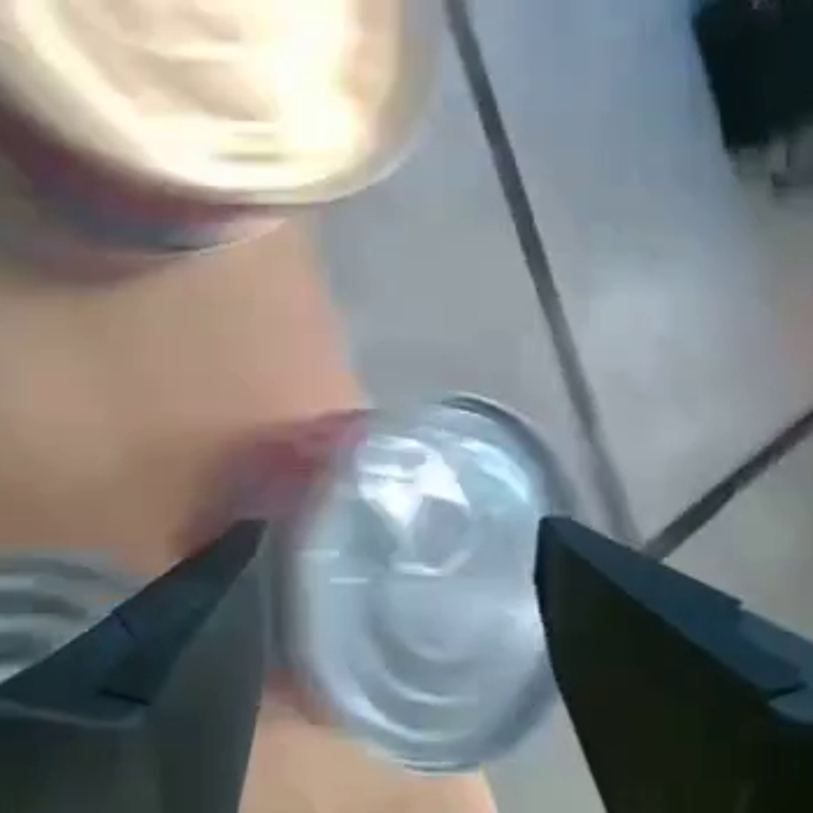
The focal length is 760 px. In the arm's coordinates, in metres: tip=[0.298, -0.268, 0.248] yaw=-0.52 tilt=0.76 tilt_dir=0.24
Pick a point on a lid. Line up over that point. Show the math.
Lid: pixel (414, 616)
Going straight down, the gripper lands at: (149, 535)
Gap right in the picture ≈ 0.038 m
Gap up in the picture ≈ -0.018 m
Picture right, in the arm's axes = (cos(yaw), sin(yaw)) = (cos(-0.52), sin(-0.52)) = (0.868, -0.497)
Picture up, in the arm's axes = (-sin(yaw), cos(yaw)) = (0.497, 0.868)
Move = gap right · picture right + gap up · picture up = 0.038 · (0.868, -0.497) + (-0.018) · (0.497, 0.868) = (0.024, -0.035) m
Target = tip + move = (0.298, -0.268) + (0.024, -0.035) = (0.322, -0.303) m
Length of the move = √(0.024² + (-0.035)²) = 0.042 m
Lined up to begin with (within 0.02 m)? 0.042 ≥ 0.02, so no
